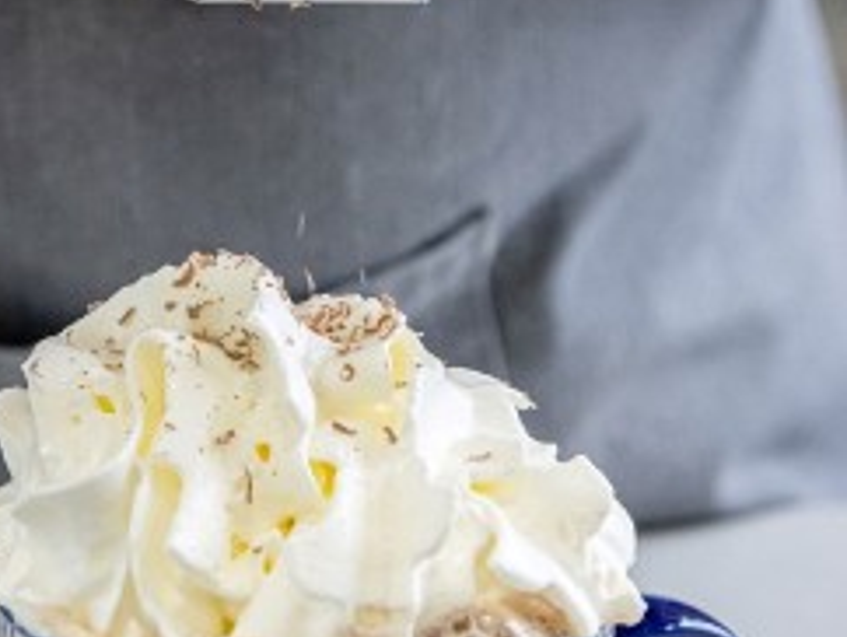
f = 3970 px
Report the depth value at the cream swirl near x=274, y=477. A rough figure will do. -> 50 centimetres
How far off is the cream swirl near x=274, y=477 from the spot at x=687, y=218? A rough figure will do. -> 24 centimetres
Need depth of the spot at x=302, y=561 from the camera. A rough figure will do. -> 48 centimetres
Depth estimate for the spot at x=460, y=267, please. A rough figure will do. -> 70 centimetres
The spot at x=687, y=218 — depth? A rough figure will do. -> 73 centimetres
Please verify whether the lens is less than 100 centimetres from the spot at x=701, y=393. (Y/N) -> Y
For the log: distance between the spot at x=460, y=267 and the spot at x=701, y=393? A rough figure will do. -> 6 centimetres
